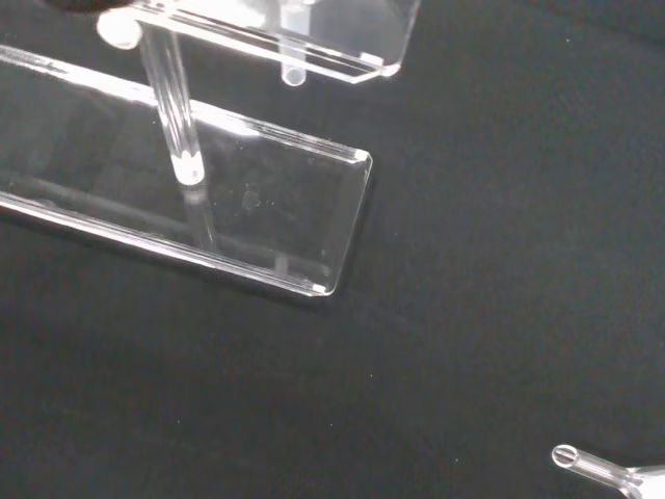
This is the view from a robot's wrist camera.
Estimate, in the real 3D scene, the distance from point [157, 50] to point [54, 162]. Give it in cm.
13.6 centimetres
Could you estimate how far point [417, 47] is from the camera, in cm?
42.5 centimetres
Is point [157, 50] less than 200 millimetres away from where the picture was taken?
no
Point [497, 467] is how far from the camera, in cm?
32.7 centimetres
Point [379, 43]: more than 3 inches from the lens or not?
yes
